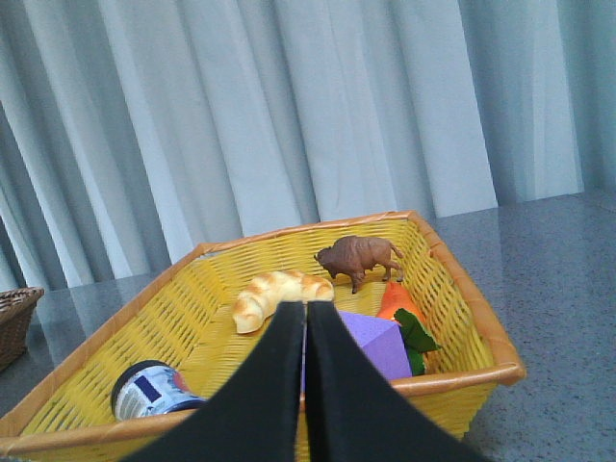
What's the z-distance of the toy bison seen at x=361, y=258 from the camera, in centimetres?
50.8 cm
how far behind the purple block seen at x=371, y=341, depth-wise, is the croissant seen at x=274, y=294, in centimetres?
22.0 cm
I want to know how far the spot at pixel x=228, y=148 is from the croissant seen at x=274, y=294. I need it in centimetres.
33.7 cm
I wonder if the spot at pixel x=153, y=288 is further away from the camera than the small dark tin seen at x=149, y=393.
yes
